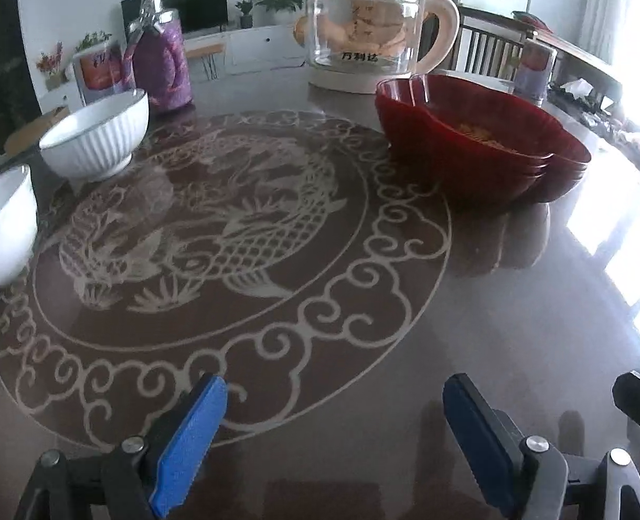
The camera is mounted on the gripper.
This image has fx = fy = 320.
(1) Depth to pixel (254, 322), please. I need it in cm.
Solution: Relative to the camera, pixel (254, 322) sits at a depth of 14.3 cm.
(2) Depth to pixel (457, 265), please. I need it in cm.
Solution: Relative to the camera, pixel (457, 265) sits at a depth of 16.8 cm.
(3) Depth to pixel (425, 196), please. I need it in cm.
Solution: Relative to the camera, pixel (425, 196) sits at a depth of 21.3 cm.
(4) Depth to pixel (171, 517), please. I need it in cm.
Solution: Relative to the camera, pixel (171, 517) sits at a depth of 8.1 cm.
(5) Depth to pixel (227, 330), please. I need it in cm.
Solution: Relative to the camera, pixel (227, 330) sits at a depth of 14.0 cm.
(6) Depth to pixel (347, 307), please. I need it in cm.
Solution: Relative to the camera, pixel (347, 307) sits at a depth of 14.9 cm.
